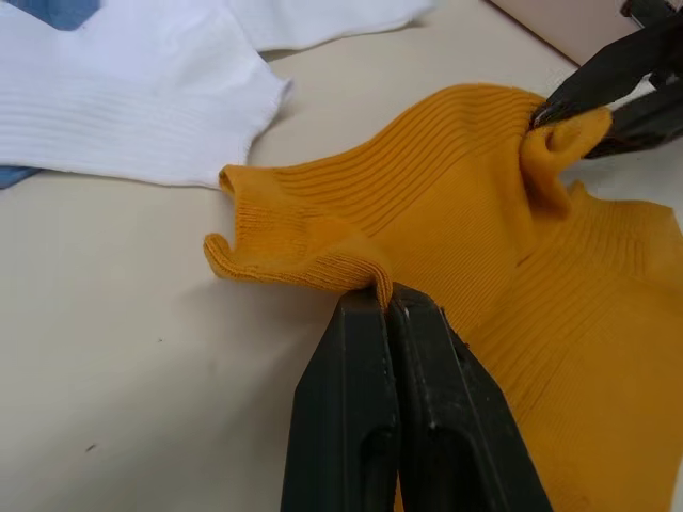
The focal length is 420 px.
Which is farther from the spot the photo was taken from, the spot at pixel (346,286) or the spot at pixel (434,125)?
spot at pixel (434,125)

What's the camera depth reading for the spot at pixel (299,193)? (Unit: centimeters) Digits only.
12.6

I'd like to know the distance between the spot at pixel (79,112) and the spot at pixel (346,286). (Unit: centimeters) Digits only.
12.5

